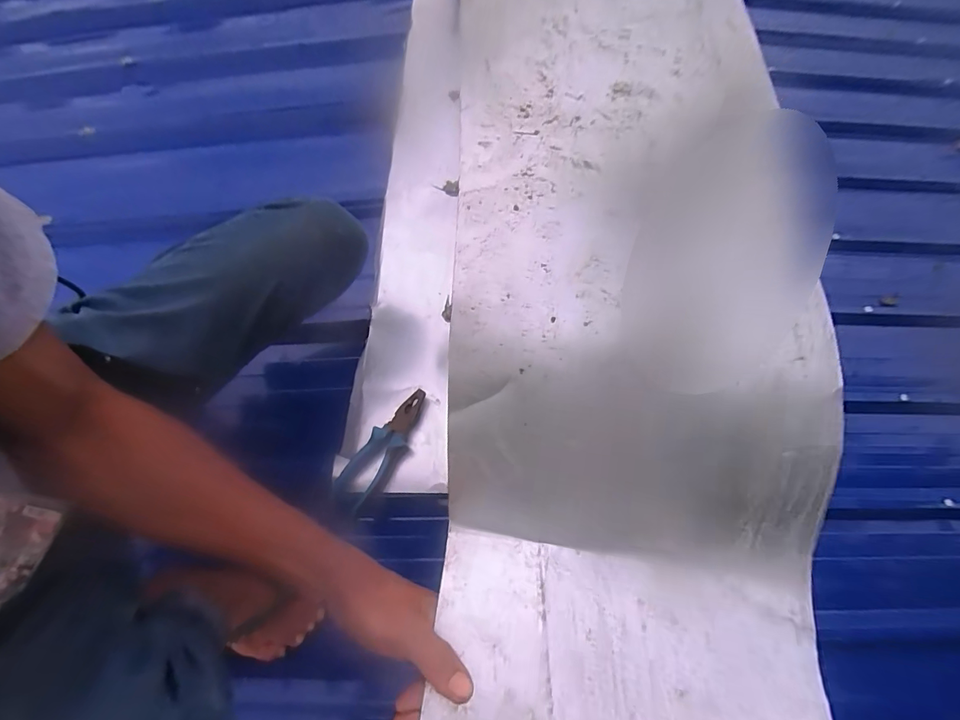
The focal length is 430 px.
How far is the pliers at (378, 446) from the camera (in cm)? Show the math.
Edge pixels: (425, 394), (339, 509)
Actual size parallel to the image plane ≈ 20.3 cm
Size in pixels = sqrt((425 - 339)^2 + (509 - 394)^2) = 144 px
Distance = focal length * actual size / size in pixels = 430 * 20.3 / 144 = 60.6 cm
